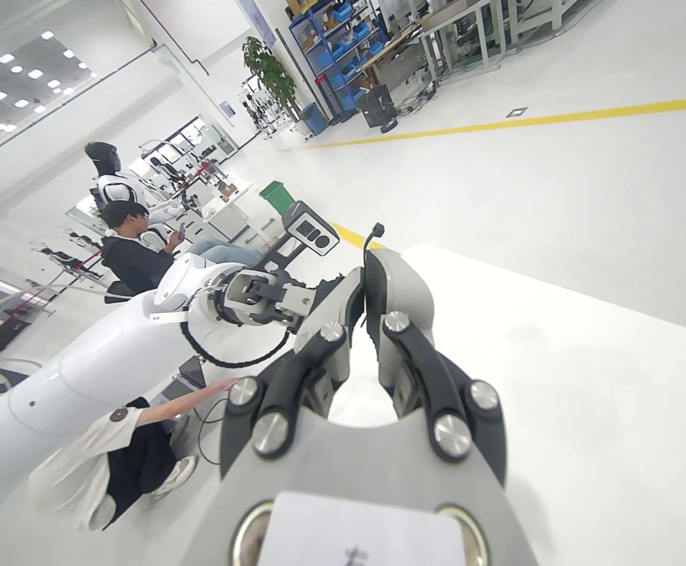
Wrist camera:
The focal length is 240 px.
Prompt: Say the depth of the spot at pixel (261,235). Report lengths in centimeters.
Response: 263.7 centimeters

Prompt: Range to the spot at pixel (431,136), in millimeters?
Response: 2549 millimeters

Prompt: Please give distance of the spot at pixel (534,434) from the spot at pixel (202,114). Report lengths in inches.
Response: 275.8 inches

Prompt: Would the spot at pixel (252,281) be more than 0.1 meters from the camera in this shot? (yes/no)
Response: Yes

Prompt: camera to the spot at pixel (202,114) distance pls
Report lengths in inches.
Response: 203.0 inches

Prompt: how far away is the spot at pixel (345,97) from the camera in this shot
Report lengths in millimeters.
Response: 4377 millimeters

